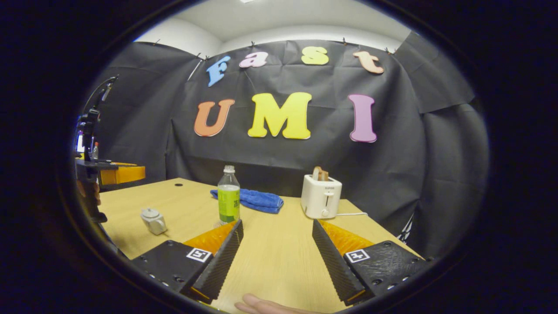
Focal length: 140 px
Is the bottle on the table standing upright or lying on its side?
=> Standing upright.
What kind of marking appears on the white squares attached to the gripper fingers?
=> A black-and-white fiducial-style pattern.
Let me check the distance from point 271,249 to the counter at 279,257. Roughly is fine. Don't use digits.
=> Thirty-seven millimetres.
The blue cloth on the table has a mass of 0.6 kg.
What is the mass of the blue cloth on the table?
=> The mass of the blue cloth is 0.6 kg.
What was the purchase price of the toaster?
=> Cannot be determined from the photo.
